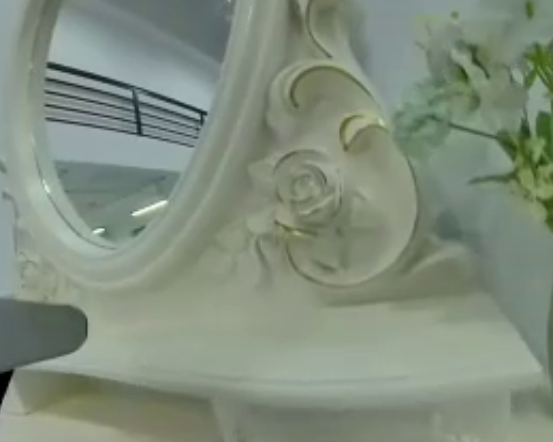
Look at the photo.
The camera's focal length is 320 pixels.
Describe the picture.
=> A close view of an ornate white vanity with an oval mirror and a carved rose, with pale flowers to the right and a grey gripper finger at the left edge.
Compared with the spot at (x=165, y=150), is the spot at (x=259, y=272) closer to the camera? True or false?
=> true
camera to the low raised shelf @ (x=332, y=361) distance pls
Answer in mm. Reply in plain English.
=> Looks like 137 millimeters.
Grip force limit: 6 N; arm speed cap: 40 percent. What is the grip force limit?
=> 6 N
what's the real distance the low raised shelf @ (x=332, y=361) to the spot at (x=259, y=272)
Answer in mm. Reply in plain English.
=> About 154 millimeters apart.
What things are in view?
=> An oval mirror in an ornate white frame, a white raised surface below it, white flowers with green leaves, and part of a grey gripper.
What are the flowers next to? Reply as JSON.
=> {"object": "flowers", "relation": "next to", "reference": "ornate white mirror frame"}
